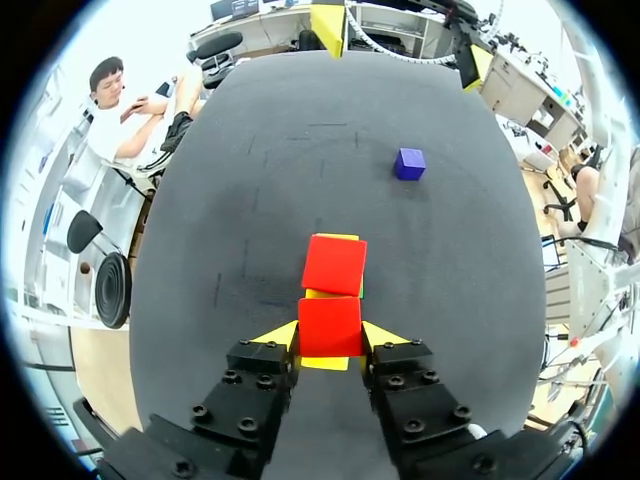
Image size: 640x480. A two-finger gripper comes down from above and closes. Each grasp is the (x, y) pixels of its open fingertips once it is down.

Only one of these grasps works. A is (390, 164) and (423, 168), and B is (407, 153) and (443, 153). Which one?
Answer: A

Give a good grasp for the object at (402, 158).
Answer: [[389, 154], [427, 182]]

